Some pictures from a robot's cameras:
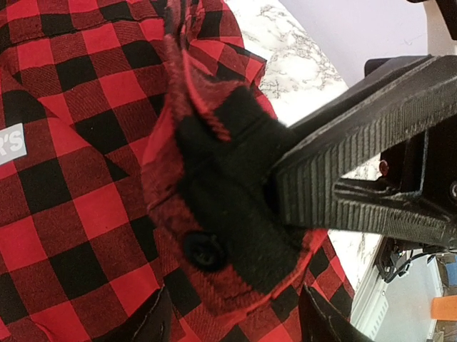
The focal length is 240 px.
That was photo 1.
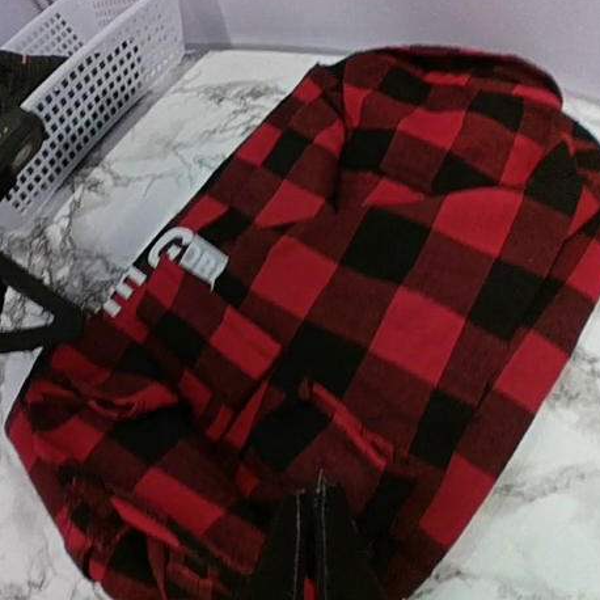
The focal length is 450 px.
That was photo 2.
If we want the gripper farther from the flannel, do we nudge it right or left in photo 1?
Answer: right
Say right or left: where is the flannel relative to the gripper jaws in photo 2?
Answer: right
